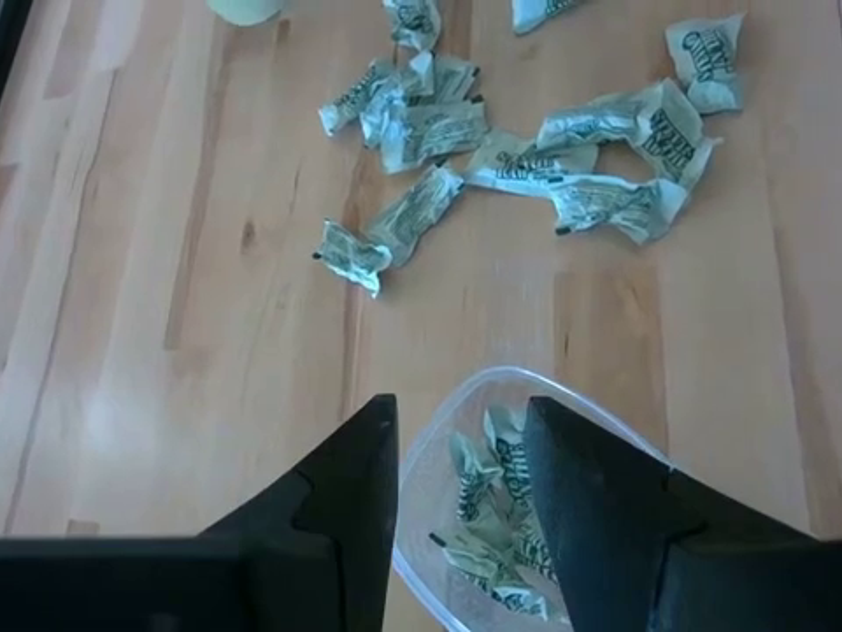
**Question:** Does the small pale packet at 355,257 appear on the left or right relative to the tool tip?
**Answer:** left

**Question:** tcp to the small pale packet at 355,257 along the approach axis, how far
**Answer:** 0.181m

